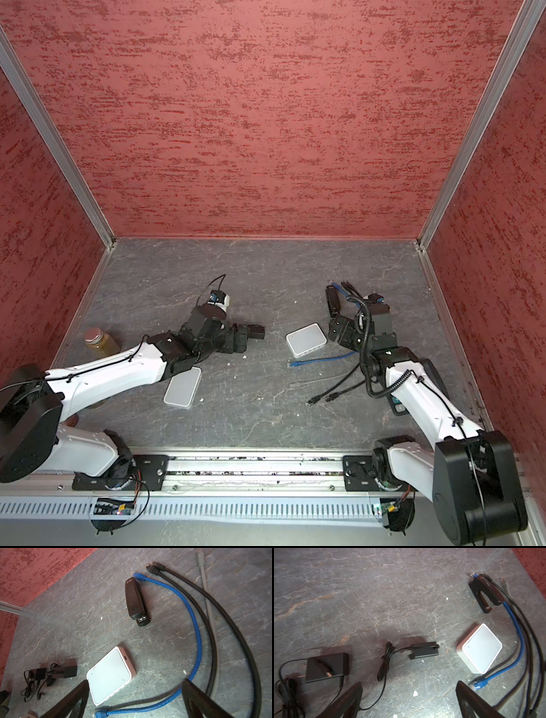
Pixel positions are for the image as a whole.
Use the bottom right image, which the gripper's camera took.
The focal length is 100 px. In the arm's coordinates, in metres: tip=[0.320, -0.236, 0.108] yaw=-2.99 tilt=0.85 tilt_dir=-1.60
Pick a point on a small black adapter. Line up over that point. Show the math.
Small black adapter: pixel (424, 650)
Going straight down, the gripper lands at: (397, 679)
Error right in the picture ≈ 0.046 m
Error up in the picture ≈ 0.049 m
Picture right, in the arm's axes = (cos(yaw), sin(yaw)) = (cos(-2.99), sin(-2.99)) = (-0.989, -0.151)
Picture up, in the arm's axes = (-sin(yaw), cos(yaw)) = (0.151, -0.989)
Move = error right × picture right + error up × picture up = 0.046 × (-0.989, -0.151) + 0.049 × (0.151, -0.989) = (-0.038, -0.055) m
New position = tip + move = (0.320, -0.236) + (-0.038, -0.055) = (0.282, -0.291) m
Length of the move = √((-0.038)² + (-0.055)²) = 0.067 m
Lined up to begin with (within 0.02 m)? 0.067 ≥ 0.02, so no
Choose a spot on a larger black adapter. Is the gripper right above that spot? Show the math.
Larger black adapter: pixel (326, 665)
Going straight down, the gripper lands at: (397, 679)
Error right in the picture ≈ -0.111 m
Error up in the picture ≈ 0.022 m
Picture right, in the arm's axes = (cos(yaw), sin(yaw)) = (cos(-2.99), sin(-2.99)) = (-0.989, -0.151)
Picture up, in the arm's axes = (-sin(yaw), cos(yaw)) = (0.151, -0.989)
Move = error right × picture right + error up × picture up = -0.111 × (-0.989, -0.151) + 0.022 × (0.151, -0.989) = (0.113, -0.005) m
New position = tip + move = (0.320, -0.236) + (0.113, -0.005) = (0.433, -0.241) m
Length of the move = √(0.113² + (-0.005)²) = 0.113 m
Lined up (within 0.02 m)? 0.113 ≥ 0.02, so no
